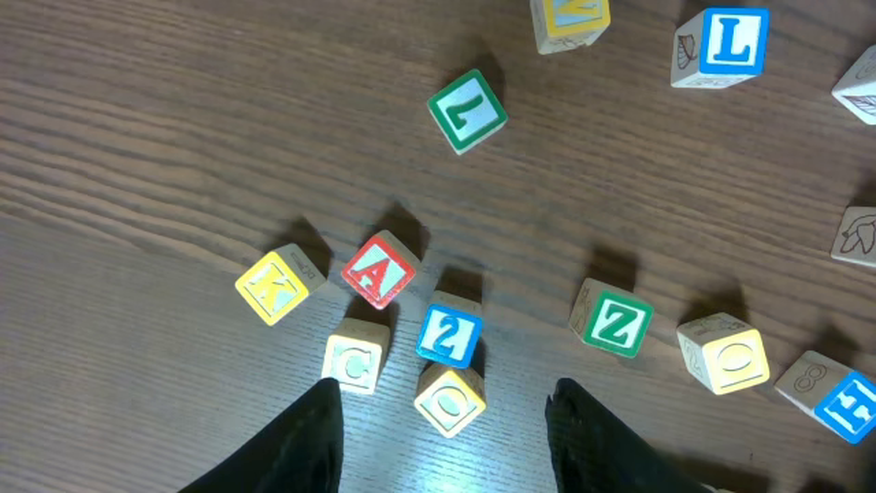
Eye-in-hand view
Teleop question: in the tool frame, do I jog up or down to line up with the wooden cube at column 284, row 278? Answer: Down
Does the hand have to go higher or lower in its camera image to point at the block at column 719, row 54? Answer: Up
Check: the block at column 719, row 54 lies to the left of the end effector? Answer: No
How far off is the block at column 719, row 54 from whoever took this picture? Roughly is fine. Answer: Approx. 209 mm
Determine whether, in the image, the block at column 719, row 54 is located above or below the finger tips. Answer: Above
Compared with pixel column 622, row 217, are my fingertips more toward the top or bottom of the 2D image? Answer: Bottom
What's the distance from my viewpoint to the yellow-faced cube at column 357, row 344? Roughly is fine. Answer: Approx. 236 mm
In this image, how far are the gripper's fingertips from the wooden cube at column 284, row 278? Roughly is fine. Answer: Approx. 161 mm
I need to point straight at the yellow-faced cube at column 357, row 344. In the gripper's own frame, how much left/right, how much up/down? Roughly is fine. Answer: Left 44 mm; down 78 mm
